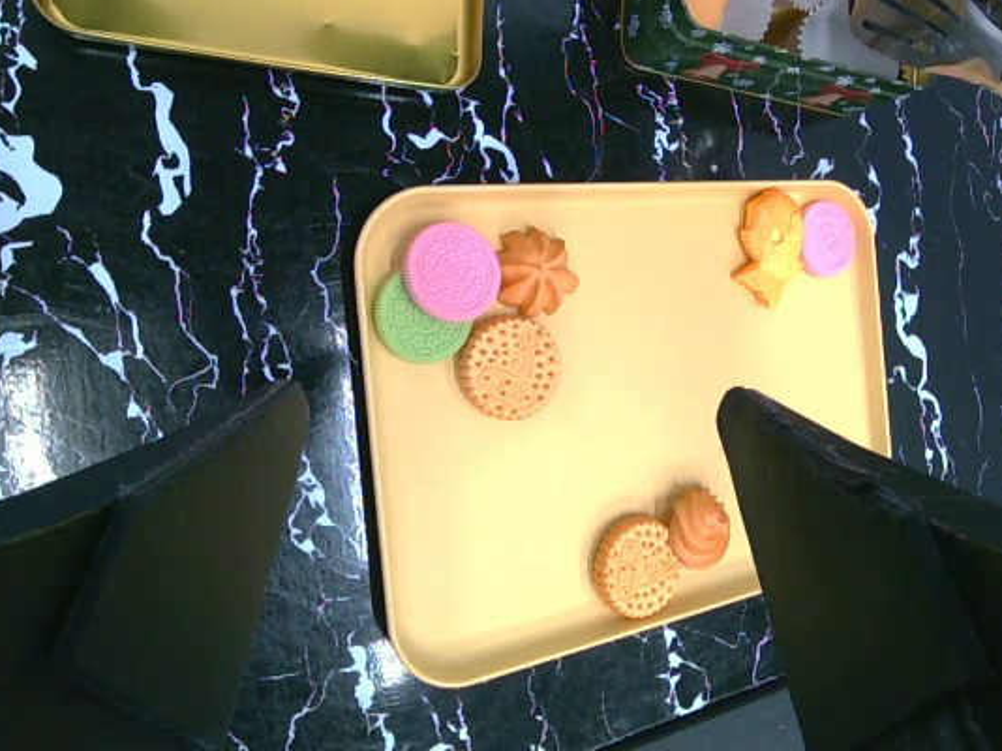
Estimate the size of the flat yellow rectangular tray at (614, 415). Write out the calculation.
Actual size ≈ 22.1 cm
Edge pixels: (607, 184), (646, 629)
Size in pixels = √((646 − 607)² + (629 − 184)²) = 447 px
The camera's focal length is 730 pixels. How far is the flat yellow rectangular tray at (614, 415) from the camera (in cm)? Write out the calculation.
Depth = focal length × actual size / size in pixels = 730 × 22.1 / 447 = 36.1 cm
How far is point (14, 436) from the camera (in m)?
0.266
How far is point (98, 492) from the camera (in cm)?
8.5
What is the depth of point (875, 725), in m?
0.086
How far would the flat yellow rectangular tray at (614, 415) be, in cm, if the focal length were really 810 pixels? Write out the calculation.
Depth = focal length × actual size / size in pixels = 810 × 22.1 / 447 = 40.0 cm
